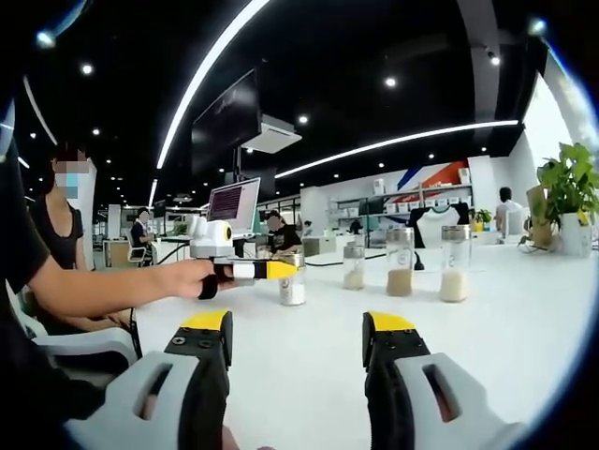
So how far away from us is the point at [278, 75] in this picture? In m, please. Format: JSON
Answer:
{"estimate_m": 2.186}
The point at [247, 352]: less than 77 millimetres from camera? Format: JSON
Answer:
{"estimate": false}
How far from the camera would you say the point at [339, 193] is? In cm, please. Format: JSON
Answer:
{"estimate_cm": 568.4}
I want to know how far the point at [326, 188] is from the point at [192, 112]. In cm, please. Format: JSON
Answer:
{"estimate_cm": 420.5}
